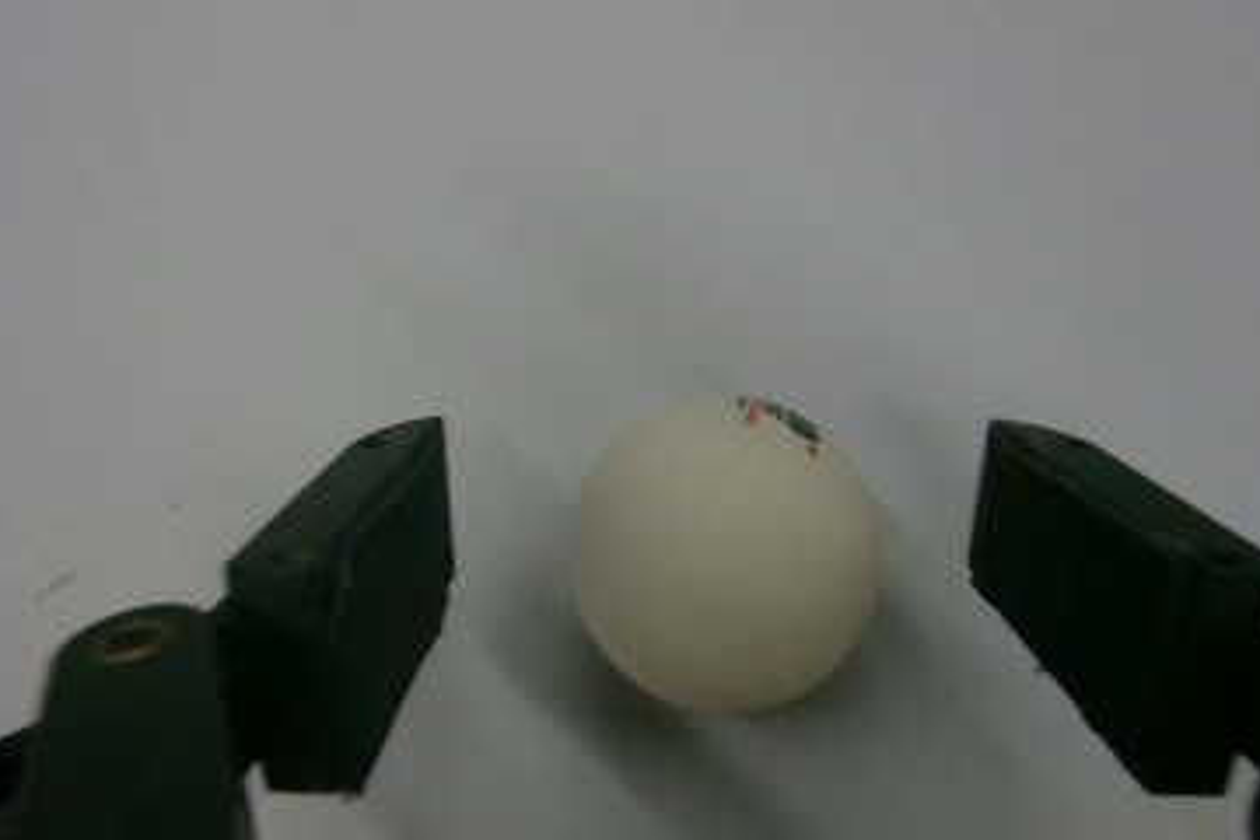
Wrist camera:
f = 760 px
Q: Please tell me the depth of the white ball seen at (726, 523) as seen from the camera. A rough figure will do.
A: ~0.09 m
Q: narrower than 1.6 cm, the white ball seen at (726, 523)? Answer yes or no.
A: no
